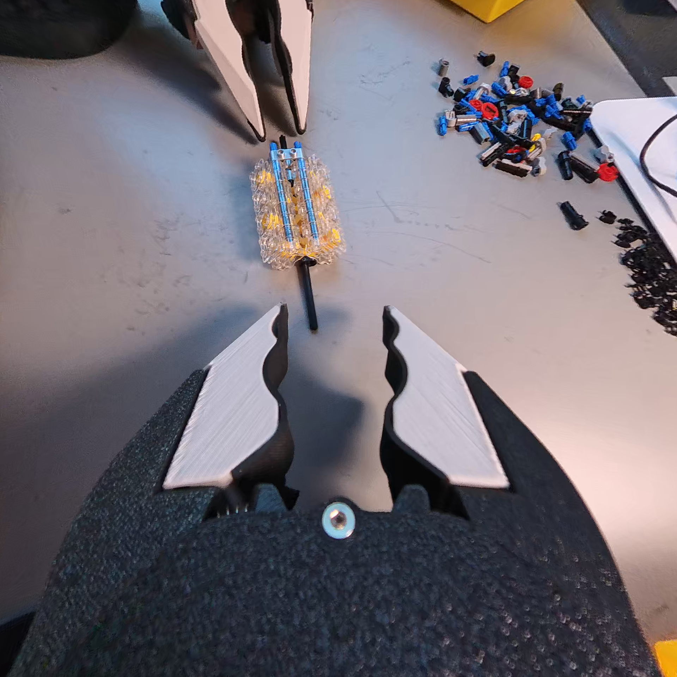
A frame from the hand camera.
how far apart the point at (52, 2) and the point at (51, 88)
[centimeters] Best guess: 6.7 cm.
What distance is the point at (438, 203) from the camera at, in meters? About 0.209 m.
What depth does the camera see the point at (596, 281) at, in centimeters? It's about 19.6 cm away.
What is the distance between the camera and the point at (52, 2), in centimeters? 22.0 cm or so.
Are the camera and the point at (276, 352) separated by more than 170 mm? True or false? False
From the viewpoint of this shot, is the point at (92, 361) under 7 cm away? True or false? False
